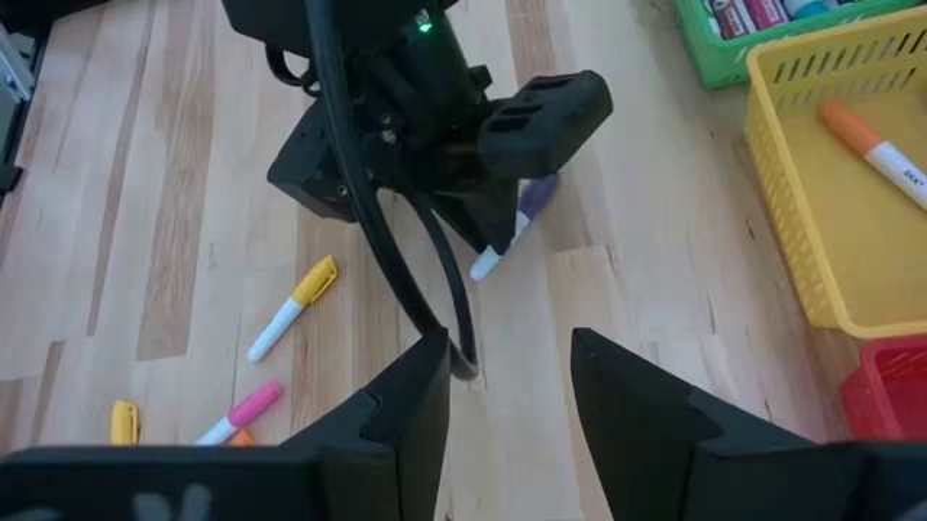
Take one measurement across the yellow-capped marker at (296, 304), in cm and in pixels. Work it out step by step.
Real size: about 8.7 cm
Edges: (248, 358), (334, 262)
Size in the image = sqrt((334 - 248)^2 + (358 - 262)^2) = 129 px
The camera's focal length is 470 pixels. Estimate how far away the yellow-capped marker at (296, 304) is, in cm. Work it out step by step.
Depth = focal length * real size / size in the image = 470 * 8.7 / 129 = 31.7 cm
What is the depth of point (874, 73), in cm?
25.6
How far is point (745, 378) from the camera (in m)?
0.246
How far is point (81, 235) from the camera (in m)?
0.405
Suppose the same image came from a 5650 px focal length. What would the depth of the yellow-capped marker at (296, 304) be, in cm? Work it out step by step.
Depth = focal length * real size / size in the image = 5650 * 8.7 / 129 = 381.0 cm
